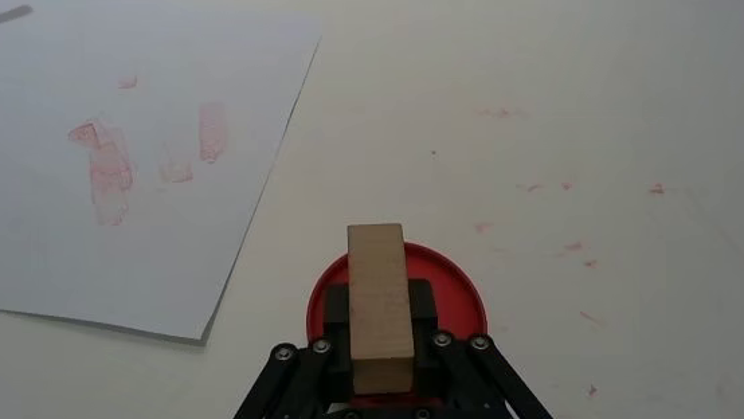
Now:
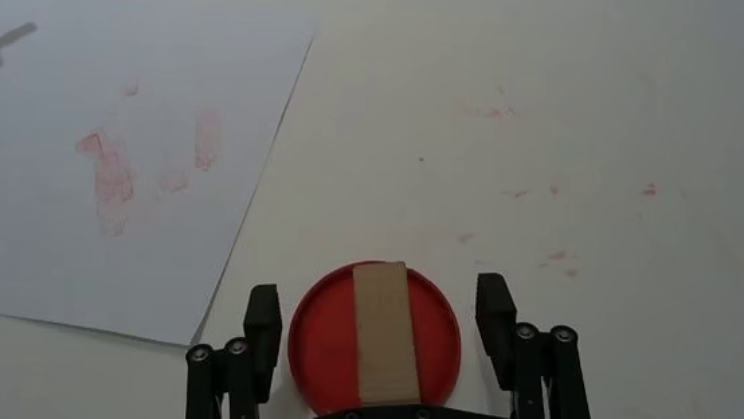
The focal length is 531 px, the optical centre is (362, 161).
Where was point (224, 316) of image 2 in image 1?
[235, 307]
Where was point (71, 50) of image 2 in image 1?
[64, 42]
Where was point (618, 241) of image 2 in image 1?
[632, 236]
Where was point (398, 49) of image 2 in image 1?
[403, 53]
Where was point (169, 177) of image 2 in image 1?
[172, 168]
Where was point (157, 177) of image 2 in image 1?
[159, 168]
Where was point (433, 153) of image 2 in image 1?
[444, 151]
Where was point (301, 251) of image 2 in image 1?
[315, 243]
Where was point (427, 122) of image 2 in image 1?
[436, 122]
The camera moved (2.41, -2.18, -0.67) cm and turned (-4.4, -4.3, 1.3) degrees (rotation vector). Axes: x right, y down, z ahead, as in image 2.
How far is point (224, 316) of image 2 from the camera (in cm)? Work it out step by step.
Same point in image 1: (235, 307)
Lens distortion: small
Without the rotation = (235, 307) rotated by (4.4, 4.3, -1.3) degrees = (281, 264)
Shift in x = 281 - 224 = 57 px
Pixels from centre = 281 - 362 = -81 px
Depth = (focal length × move right - pixels from centre × move ahead) / shift = (531 × 2.41 - (-81) × (-0.67)) / 57 = (1279.71 - 54.27) / 57 = 1225.44 / 57 = 21.5 cm
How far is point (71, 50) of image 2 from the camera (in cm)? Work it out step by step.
Same point in image 1: (64, 42)
Lens distortion: small
Without the rotation = (64, 42) rotated by (4.4, 4.3, -1.3) degrees = (106, 10)
Shift in y = 10 - 50 = -40 px
Pixels from centre = 10 - 161 = -151 px
Depth = (focal length × move down - pixels from centre × move ahead) / shift = (531 × (-2.18) - (-151) × (-0.67)) / (-40) = (-1157.58 - 101.17) / (-40) = -1258.75 / (-40) = 31.5 cm
